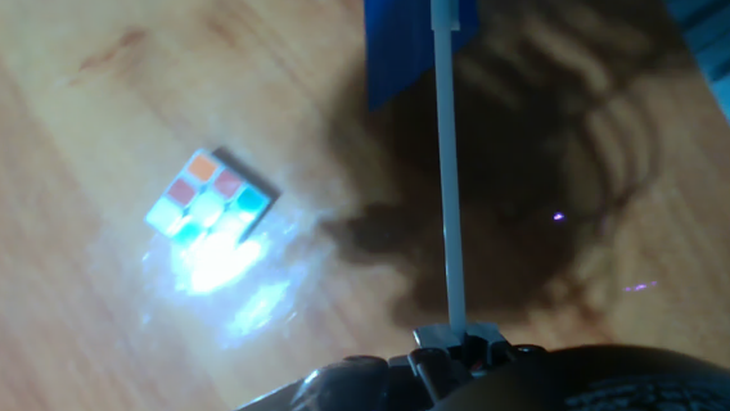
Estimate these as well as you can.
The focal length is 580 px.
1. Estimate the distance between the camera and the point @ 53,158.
About 40.7 cm.
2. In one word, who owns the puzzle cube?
Unknown
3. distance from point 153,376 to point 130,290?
They're about 6.4 cm apart.
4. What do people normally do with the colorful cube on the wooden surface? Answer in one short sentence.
It is a puzzle that people twist and turn to match the colors on each side.
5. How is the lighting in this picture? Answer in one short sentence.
It is uneven, with a harsh bright glare on the left and a dark shadow toward the right.
